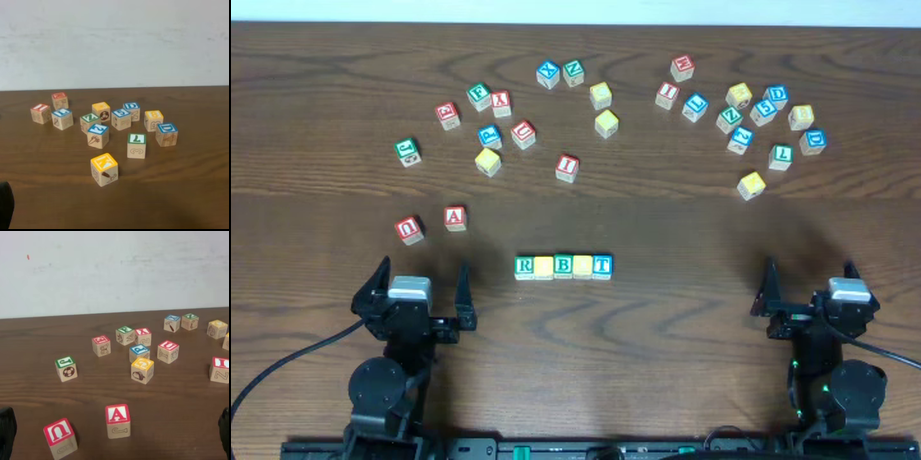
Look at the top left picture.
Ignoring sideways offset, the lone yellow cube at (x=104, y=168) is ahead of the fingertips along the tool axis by 17.7 cm.
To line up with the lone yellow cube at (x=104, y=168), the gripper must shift left.
